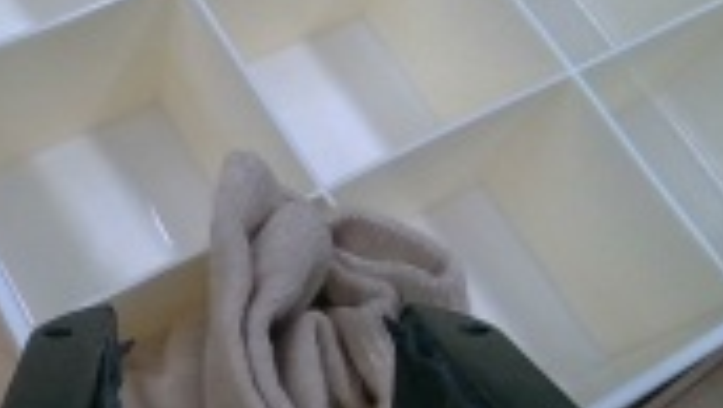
Query: What is the depth value of point (607, 178)?
A. 210 mm
B. 107 mm
Result: A.
Query: Estimate the true distance between point (607, 178) and point (296, 384).
A. 94 mm
B. 166 mm
C. 294 mm
D. 521 mm
Result: A.
Query: How far is point (287, 94) from me, looking through this camera?
A. 243 mm
B. 121 mm
C. 30 mm
D. 60 mm
Result: A.
Query: How far away does point (237, 94) sit from the point where this was shot?
A. 28 mm
B. 102 mm
C. 193 mm
D. 54 mm
Result: C.
Query: Give me the range from the camera to point (212, 178).
A. 223 mm
B. 112 mm
C. 442 mm
Result: A.
